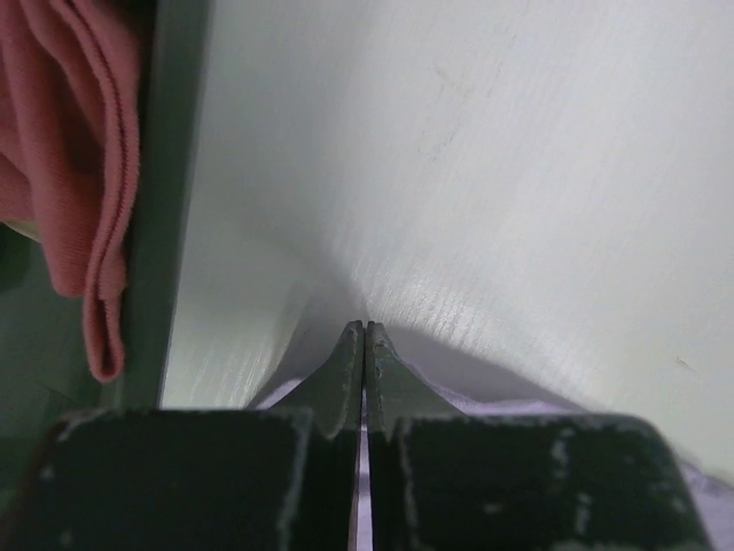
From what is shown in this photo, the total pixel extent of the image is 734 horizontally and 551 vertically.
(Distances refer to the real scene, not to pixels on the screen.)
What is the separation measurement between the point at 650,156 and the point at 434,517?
0.17 meters

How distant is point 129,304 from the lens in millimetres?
86

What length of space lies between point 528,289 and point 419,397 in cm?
9.3

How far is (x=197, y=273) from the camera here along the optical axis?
14.9 centimetres

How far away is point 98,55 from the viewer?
0.231ft

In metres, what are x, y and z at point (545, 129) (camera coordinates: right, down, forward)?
(0.059, -0.050, 0.150)

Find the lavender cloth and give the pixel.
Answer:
(459, 402)

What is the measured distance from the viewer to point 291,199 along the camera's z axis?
0.15 m

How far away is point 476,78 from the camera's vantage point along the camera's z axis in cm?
14.3

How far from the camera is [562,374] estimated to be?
0.17 meters

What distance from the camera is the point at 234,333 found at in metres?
0.15

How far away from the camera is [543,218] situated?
0.16 metres

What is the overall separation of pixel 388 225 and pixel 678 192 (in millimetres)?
106

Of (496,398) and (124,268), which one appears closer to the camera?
(124,268)

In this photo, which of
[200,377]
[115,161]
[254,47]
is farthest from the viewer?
[200,377]

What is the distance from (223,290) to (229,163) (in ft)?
0.14

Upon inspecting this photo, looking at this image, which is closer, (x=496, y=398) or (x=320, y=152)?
(x=320, y=152)

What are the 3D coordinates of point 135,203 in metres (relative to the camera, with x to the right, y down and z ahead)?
(-0.043, -0.014, 0.081)
